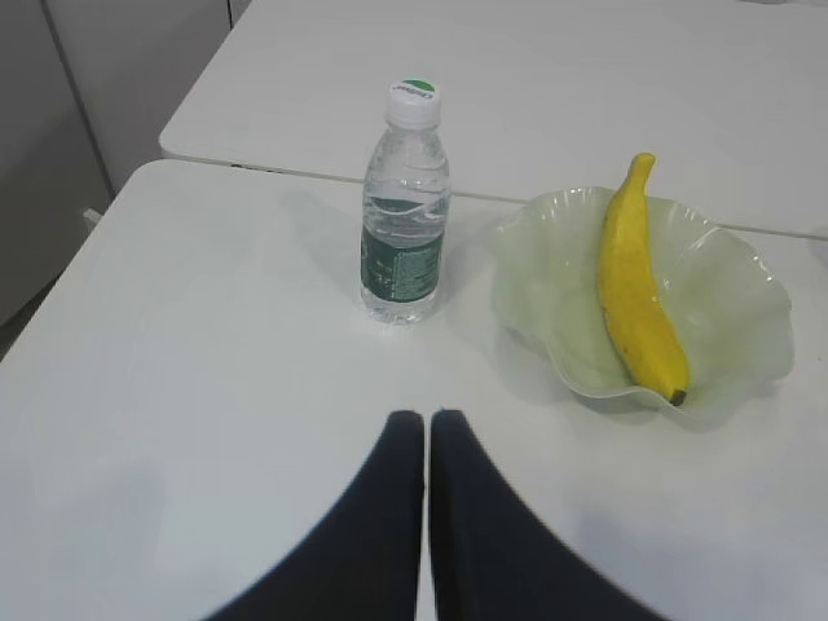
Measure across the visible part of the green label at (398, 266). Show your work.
Physical size: about 5.4 cm
Endpoints: (360, 263), (438, 271)
Apparent size = sqrt((438 - 360)^2 + (271 - 263)^2) = 78 px
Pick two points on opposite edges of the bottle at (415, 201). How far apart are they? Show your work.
Physical size: about 5.4 cm
Endpoints: (364, 199), (448, 203)
Apparent size = sqrt((448 - 364)^2 + (203 - 199)^2) = 84 px
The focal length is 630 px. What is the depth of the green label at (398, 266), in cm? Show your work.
Distance from the camera = focal length * physical size / apparent size = 630 * 5.4 / 78 = 43.6 cm
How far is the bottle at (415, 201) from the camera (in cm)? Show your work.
Distance from the camera = focal length * physical size / apparent size = 630 * 5.4 / 84 = 40.5 cm
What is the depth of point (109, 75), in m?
1.226
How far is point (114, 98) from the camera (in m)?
1.264
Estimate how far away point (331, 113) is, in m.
0.676
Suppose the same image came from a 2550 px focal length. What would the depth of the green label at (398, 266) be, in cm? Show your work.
Distance from the camera = focal length * physical size / apparent size = 2550 * 5.4 / 78 = 176.5 cm
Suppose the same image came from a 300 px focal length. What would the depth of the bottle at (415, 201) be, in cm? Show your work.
Distance from the camera = focal length * physical size / apparent size = 300 * 5.4 / 84 = 19.3 cm
